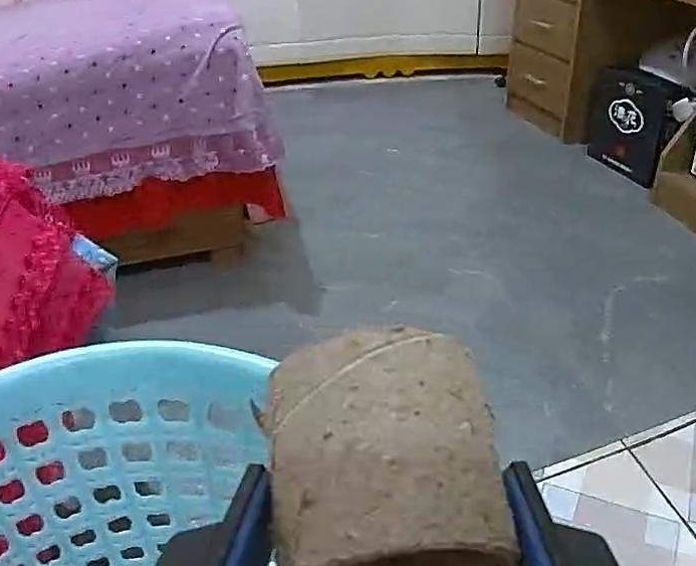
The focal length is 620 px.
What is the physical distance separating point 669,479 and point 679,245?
74.9cm

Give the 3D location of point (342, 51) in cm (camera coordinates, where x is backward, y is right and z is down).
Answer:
(-243.2, -2.9, -95.2)

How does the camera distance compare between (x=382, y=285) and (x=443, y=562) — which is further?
(x=382, y=285)

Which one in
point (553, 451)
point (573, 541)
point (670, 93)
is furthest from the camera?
point (670, 93)

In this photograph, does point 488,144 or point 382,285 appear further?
point 488,144

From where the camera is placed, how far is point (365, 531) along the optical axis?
93 millimetres

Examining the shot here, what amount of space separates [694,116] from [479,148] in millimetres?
665

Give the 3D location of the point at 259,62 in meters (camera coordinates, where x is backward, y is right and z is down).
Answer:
(-2.359, -0.359, -0.881)

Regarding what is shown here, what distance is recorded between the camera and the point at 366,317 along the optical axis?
1.122 meters

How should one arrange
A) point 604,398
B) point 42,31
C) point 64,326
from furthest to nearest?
point 42,31
point 604,398
point 64,326

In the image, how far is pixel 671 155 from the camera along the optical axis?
146.9cm

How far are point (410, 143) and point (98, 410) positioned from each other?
169.9 cm

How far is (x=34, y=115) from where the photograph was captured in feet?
3.095

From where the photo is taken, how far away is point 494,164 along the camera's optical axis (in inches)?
67.73

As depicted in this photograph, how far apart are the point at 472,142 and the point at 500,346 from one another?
1000mm

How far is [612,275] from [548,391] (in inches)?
16.27

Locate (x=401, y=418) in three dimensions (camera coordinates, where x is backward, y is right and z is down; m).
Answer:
(-0.109, 0.009, 0.024)

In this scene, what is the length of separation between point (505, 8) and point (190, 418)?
2.688 m

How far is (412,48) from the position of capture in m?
2.507

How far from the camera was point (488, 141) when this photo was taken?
1891 millimetres

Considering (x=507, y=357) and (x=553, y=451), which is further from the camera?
(x=507, y=357)

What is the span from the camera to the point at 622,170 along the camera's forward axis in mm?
1690

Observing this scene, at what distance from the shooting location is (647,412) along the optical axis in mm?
892
